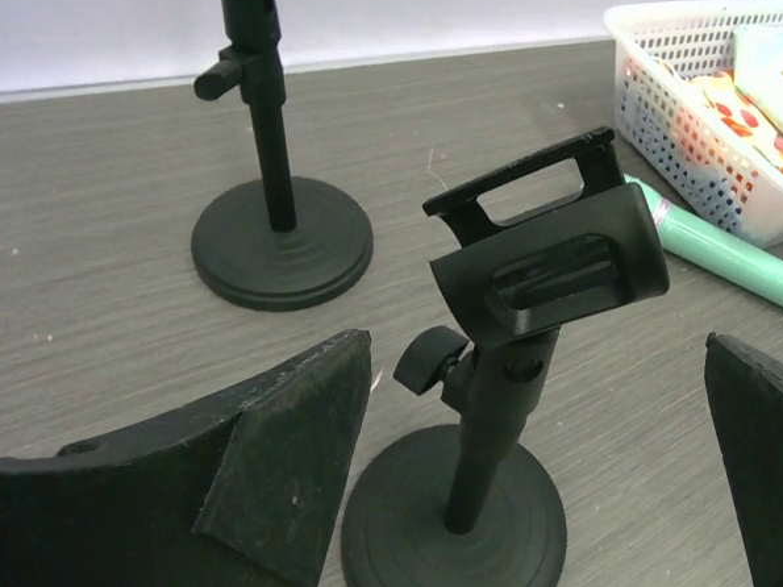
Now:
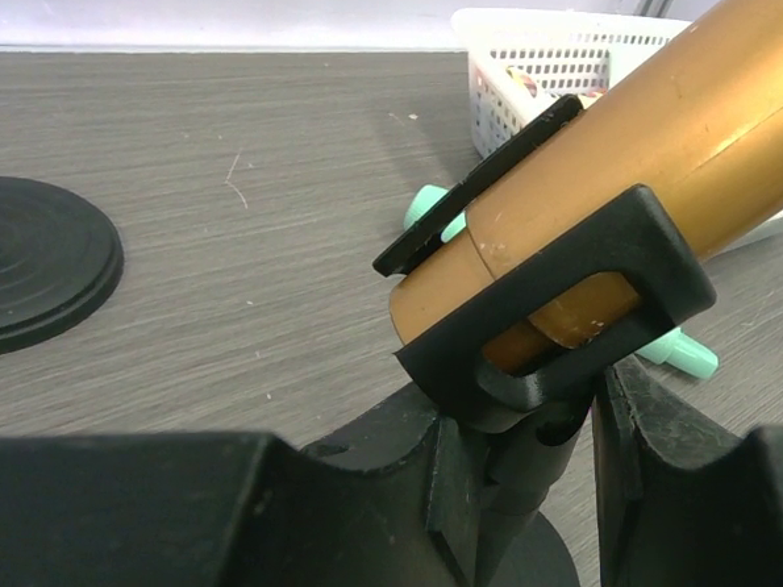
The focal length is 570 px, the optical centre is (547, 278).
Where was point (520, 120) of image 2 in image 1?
[669, 103]
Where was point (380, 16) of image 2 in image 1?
[521, 16]
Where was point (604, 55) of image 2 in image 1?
[729, 37]
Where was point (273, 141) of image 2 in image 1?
[455, 135]
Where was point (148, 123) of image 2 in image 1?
[362, 126]
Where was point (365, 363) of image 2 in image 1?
hidden
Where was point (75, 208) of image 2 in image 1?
[337, 197]
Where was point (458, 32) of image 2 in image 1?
[610, 27]
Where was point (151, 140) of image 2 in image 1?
[368, 140]
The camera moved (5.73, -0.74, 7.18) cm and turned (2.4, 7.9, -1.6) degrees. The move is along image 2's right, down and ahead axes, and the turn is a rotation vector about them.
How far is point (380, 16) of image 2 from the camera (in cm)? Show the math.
Same point in image 1: (521, 16)
Lens distortion: small
With the camera's turn undone = (521, 16) rotated by (-2.4, -7.9, 1.6) degrees = (449, 39)
Parallax in x = 449 - 380 = 69 px
Pixels from centre = 449 - 547 = -98 px
Depth = (focal length * move right - pixels from centre * move ahead) / parallax = (570 * 5.73 - (-98) * 7.18) / 69 = (3266.1 - (-703.64)) / 69 = 3969.74 / 69 = 57.5 cm
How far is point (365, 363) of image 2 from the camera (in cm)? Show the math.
Same point in image 1: hidden, so can't triangulate
Depth by eye ~ 32.2 cm
